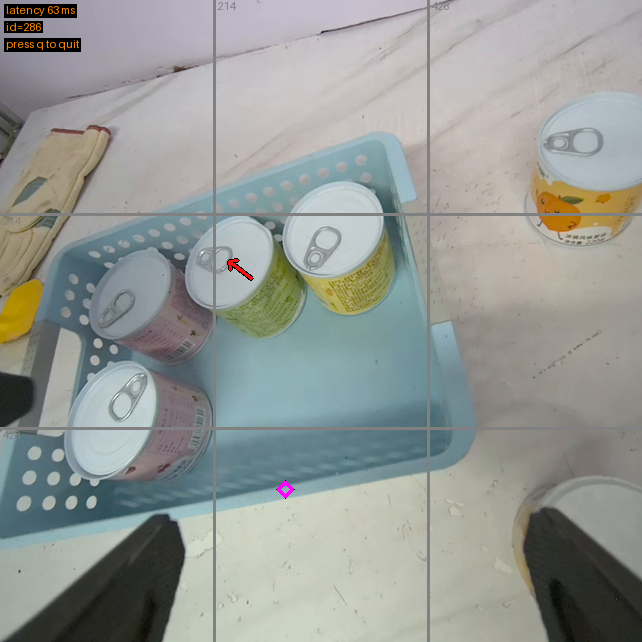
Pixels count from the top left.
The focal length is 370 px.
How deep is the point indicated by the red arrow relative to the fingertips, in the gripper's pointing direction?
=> About 20.6 cm
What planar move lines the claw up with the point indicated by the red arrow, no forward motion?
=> 9.4 cm left; 0.0 cm up
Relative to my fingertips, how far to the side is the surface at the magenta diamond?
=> 3.2 cm left
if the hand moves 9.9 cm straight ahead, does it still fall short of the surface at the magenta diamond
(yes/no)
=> No
